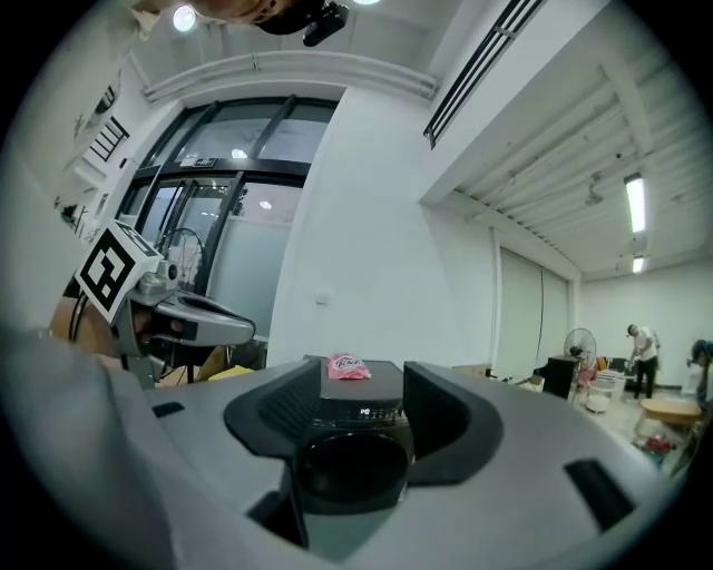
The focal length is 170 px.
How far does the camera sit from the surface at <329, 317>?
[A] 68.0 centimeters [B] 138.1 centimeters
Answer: B
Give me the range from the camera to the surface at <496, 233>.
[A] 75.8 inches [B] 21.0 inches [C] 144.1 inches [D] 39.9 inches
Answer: A
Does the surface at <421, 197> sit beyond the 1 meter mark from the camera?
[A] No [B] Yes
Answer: B
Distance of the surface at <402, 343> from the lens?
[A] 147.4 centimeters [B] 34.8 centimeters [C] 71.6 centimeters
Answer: A
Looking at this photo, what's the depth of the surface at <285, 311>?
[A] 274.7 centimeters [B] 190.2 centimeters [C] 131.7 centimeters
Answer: C
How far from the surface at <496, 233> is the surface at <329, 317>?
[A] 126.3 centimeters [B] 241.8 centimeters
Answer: B
